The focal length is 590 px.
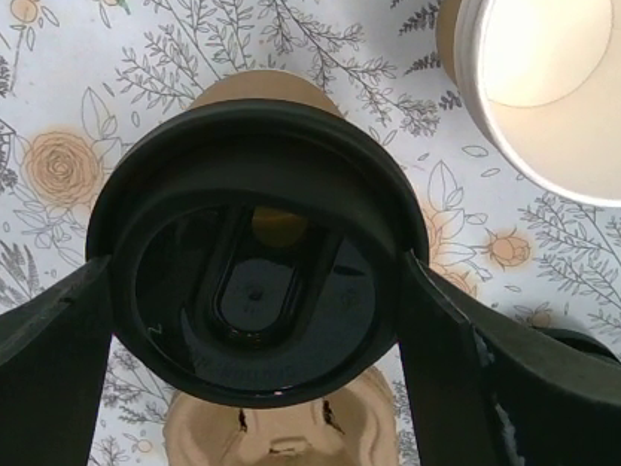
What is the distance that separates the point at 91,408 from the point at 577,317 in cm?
26.8

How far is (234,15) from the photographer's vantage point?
0.846 ft

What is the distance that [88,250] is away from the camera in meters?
0.142

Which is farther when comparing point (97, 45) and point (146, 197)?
point (97, 45)

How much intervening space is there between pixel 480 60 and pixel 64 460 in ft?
0.437

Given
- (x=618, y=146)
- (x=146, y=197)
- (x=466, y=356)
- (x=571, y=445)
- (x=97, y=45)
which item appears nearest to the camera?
(x=571, y=445)

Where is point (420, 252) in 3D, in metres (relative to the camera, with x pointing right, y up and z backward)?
(0.027, -0.005, -0.150)

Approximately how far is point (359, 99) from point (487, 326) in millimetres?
189

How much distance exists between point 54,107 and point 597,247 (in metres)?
0.277

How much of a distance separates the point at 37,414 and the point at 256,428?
0.231m

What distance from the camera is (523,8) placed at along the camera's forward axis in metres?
0.229

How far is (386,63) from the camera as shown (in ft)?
0.877

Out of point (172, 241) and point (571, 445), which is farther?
point (172, 241)

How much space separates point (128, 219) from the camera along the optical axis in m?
0.131

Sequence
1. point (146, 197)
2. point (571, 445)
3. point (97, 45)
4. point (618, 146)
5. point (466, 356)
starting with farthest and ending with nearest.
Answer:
point (97, 45), point (618, 146), point (146, 197), point (466, 356), point (571, 445)

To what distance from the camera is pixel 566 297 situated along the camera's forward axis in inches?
12.34

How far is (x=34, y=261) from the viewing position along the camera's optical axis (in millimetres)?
302

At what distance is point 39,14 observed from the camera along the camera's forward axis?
0.838ft

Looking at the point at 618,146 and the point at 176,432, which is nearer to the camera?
the point at 618,146

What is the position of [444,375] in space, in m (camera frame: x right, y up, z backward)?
(0.025, -0.026, -0.113)

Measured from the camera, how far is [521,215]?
29.6 cm

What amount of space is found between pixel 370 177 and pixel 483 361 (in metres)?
0.058

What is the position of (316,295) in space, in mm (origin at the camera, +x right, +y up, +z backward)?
(1, -15, -143)
